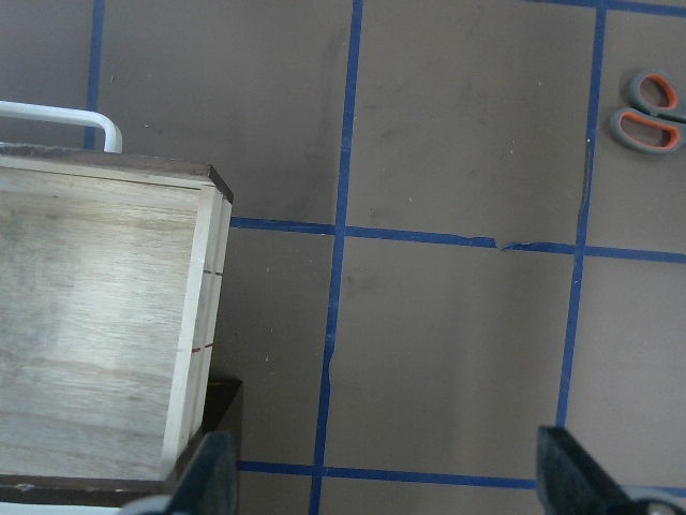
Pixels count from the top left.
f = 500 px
Question: How far back from the lens is the spot at pixel (345, 31)?
Answer: 473 mm

Question: What is the depth value of the spot at pixel (479, 438)?
Answer: 500 mm

Question: What distance is there between the spot at pixel (523, 164) and the spot at pixel (102, 30)?
Answer: 421 mm

Question: Depth to the spot at pixel (460, 430), please.
Answer: 499 mm

